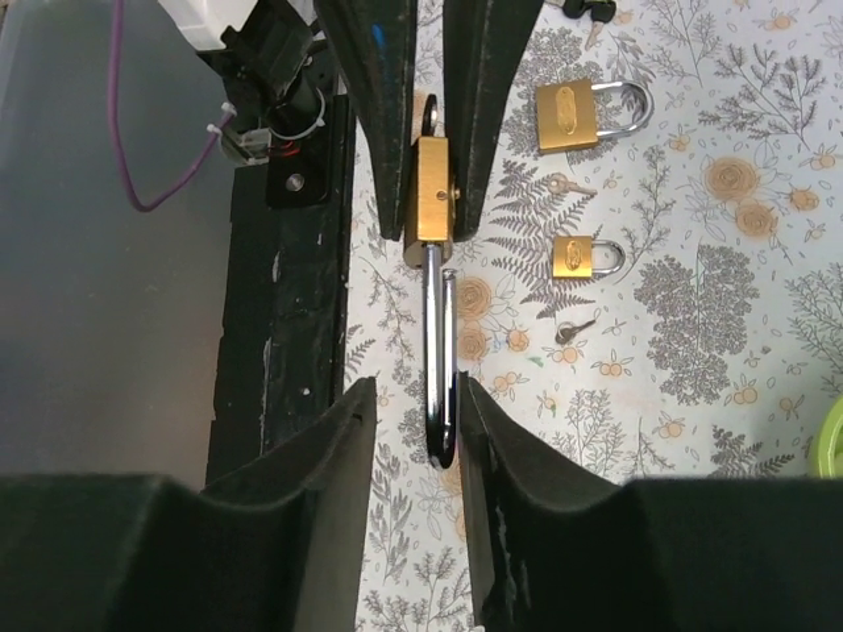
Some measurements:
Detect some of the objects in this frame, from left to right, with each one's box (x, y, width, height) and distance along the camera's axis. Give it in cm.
small key: [548, 174, 50, 21], 45.9 cm
small key: [556, 319, 41, 27], 42.4 cm

